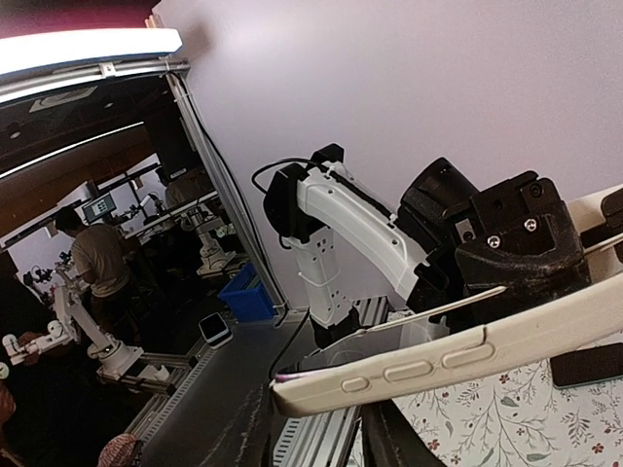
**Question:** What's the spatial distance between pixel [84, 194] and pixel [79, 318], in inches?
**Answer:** I'd say 116.3 in.

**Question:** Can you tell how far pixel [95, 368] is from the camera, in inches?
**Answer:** It's 36.4 in away.

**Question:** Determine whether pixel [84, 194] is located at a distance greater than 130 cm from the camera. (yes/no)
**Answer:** yes

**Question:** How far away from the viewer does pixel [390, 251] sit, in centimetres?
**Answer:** Close to 31.8 cm.

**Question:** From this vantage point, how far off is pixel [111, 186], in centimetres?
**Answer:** I'd estimate 336.8 cm.

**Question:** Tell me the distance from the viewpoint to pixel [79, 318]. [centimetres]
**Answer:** That's 83.6 cm.

